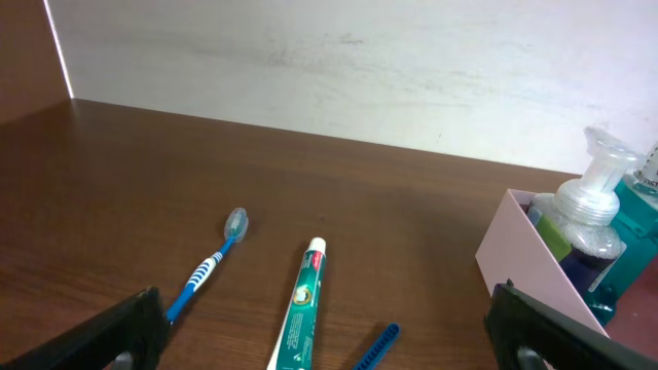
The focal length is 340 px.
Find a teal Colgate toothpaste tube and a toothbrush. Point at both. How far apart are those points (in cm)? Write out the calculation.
Teal Colgate toothpaste tube: at (293, 348), depth ~ 24.5 cm
Toothbrush: at (239, 221), depth ~ 35.2 cm
Difference in the image plane ~ 10.8 cm
Depth difference = 35.2 - 24.5 = 10.7 cm
Total distance = sqrt(difference in the image plane**2 + depth difference**2) = sqrt(10.8**2 + 10.7**2) = 15.2 cm
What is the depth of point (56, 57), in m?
0.595
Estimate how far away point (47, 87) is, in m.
0.588
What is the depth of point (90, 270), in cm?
29.7
